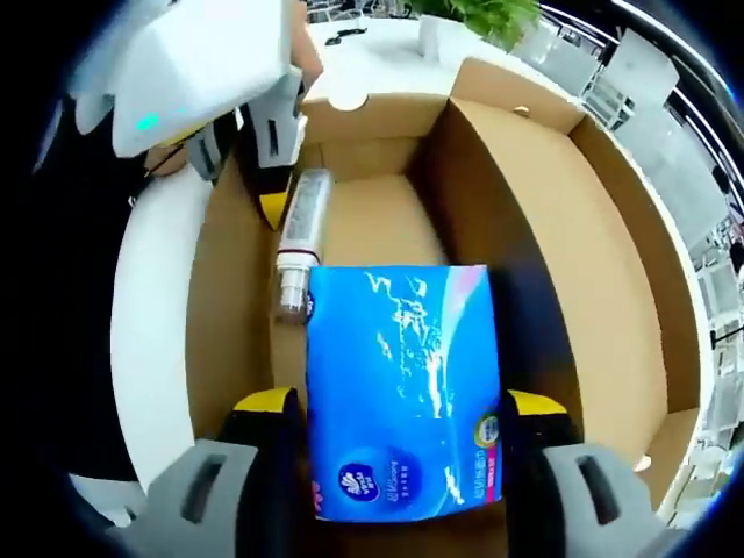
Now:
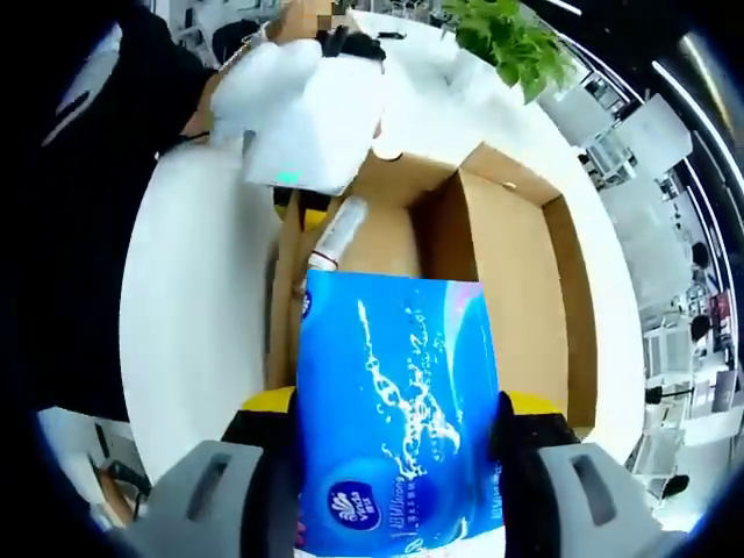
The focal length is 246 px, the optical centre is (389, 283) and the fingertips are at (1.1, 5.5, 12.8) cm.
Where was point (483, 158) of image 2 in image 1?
[475, 78]
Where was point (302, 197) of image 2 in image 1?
[249, 182]
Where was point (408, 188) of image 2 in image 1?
[394, 143]
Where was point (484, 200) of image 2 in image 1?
[495, 125]
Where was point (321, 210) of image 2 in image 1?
[278, 194]
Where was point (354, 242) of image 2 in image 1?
[327, 222]
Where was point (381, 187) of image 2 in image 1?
[357, 150]
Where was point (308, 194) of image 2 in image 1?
[255, 177]
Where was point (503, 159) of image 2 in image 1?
[502, 74]
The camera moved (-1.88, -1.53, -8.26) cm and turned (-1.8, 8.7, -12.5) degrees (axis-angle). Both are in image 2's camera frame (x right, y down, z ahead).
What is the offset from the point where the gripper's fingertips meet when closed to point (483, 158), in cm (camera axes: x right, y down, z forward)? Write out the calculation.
Same point in image 1: (475, 78)
Lens distortion: too large to triangulate
Depth ≈ 21.9 cm
Right of the camera ≈ 9.7 cm
Down from the camera ≈ -13.0 cm
From the fingertips = (right, down, depth) − fingertips = (9.7, -13.0, 21.9) − (1.1, 5.5, 12.8) = (8.6, -18.5, 9.1) cm
If I closed now, would that point be between the fingertips? no
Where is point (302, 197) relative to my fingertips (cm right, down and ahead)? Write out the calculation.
Same point in image 1: (249, 182)
Lens distortion: too large to triangulate
Depth ≈ 20.8 cm
Right of the camera ≈ -8.0 cm
Down from the camera ≈ -8.0 cm
From the fingertips = (right, down, depth) − fingertips = (-8.0, -8.0, 20.8) − (1.1, 5.5, 12.8) = (-9.1, -13.5, 8.0) cm
If I closed now, would that point be between the fingertips? no
